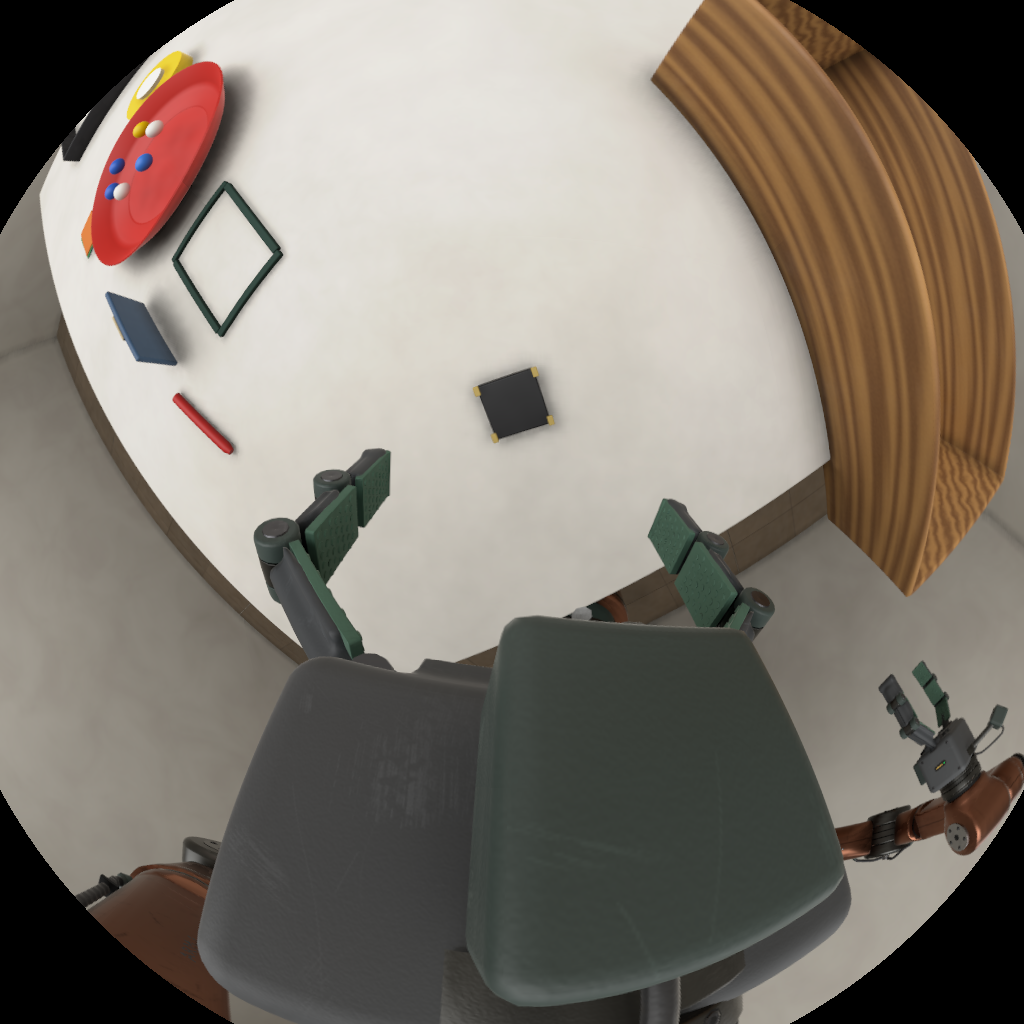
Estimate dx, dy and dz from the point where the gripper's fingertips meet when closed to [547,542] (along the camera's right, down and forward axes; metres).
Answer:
(0.036, 0.047, 0.265)

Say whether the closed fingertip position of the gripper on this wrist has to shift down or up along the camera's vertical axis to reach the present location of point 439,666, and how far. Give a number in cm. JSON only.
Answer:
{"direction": "down", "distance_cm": 3.5}

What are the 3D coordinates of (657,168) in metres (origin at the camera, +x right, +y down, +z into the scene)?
(0.149, -0.351, 0.212)

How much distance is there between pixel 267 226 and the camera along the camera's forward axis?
236 mm

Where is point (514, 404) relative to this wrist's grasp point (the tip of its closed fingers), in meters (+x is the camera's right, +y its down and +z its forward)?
(-0.005, -0.099, 0.167)

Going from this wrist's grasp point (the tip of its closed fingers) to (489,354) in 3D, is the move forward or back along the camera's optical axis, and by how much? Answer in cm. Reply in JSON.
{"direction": "forward", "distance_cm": 15.5}

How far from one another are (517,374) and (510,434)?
0.206ft

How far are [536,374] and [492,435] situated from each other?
7.6 centimetres

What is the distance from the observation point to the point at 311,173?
0.209 meters

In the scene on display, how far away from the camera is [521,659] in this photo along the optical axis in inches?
1.12

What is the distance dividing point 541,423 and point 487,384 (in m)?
0.067

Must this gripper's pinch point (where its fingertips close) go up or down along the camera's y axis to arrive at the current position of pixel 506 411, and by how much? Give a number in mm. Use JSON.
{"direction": "up", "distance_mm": 92}

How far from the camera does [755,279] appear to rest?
0.861ft

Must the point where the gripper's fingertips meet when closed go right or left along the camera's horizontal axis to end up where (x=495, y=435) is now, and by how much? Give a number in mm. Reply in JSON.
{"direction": "left", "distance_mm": 25}

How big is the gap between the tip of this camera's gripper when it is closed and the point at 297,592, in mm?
116

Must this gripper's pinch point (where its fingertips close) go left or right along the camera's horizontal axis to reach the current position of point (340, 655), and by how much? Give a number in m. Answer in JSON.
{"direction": "left", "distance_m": 0.047}

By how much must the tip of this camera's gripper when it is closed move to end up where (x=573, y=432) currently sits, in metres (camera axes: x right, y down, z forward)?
(0.058, -0.077, 0.194)

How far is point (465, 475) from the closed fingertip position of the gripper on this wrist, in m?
0.232

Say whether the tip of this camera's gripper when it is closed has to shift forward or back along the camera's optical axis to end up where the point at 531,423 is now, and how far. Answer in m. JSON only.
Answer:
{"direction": "forward", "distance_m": 0.176}

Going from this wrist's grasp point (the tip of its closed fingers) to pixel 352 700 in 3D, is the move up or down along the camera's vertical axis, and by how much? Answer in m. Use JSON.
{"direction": "down", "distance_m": 0.034}
